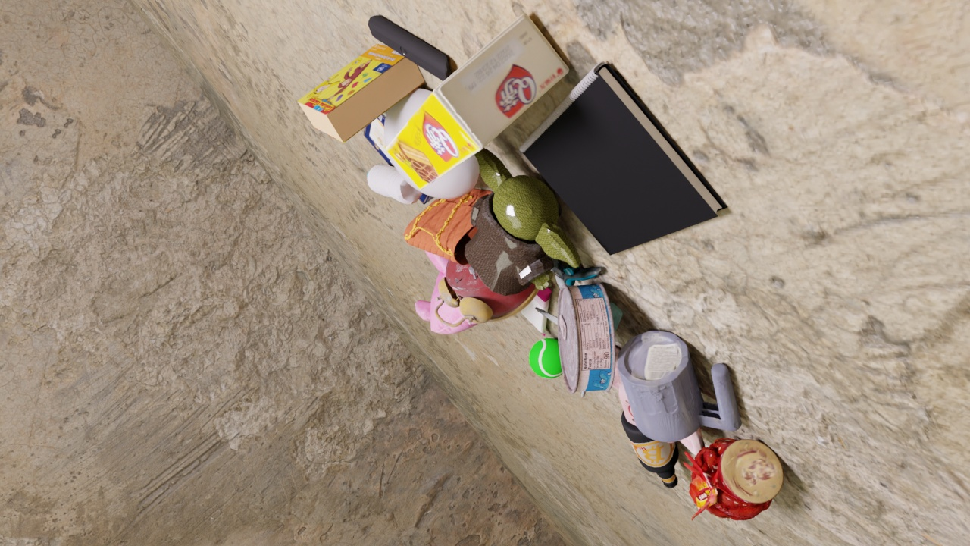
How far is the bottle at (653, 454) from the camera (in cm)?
101.2
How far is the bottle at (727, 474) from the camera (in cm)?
81.0
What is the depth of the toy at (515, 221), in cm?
79.4
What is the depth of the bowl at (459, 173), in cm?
86.8
